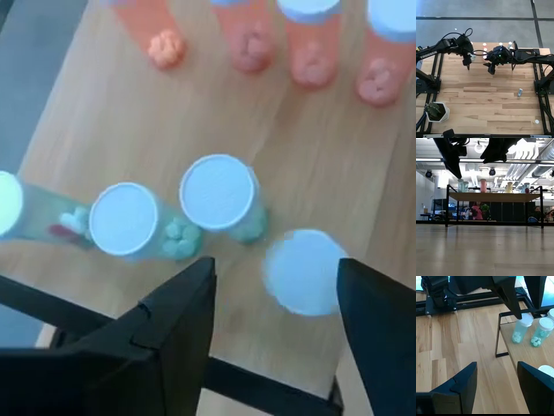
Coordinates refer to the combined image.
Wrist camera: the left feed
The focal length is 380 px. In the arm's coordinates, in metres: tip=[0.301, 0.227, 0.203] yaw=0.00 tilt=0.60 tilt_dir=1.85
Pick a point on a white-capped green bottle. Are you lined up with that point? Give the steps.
White-capped green bottle: at (303, 272)
Spot straight below the gripper: (287, 278)
Gap right in the image ≈ 0.005 m
Gap up in the image ≈ 0.002 m
Image right, in the arm's axes = (cos(yaw), sin(yaw)) = (cos(0.00), sin(0.00)) = (1.000, 0.000)
Image up, in the arm's axes = (-sin(yaw), cos(yaw)) = (0.000, 1.000)
Move = gap right * image right + gap up * image up = 0.005 * (1.000, 0.000) + 0.002 * (0.000, 1.000) = (0.005, 0.002) m
Goal = tip + move = (0.301, 0.227) + (0.005, 0.002) = (0.306, 0.229) m
Length of the move = sqrt(0.005^2 + 0.002^2) = 0.005 m
Lined up (within 0.02 m)? 0.005 < 0.02, so yes
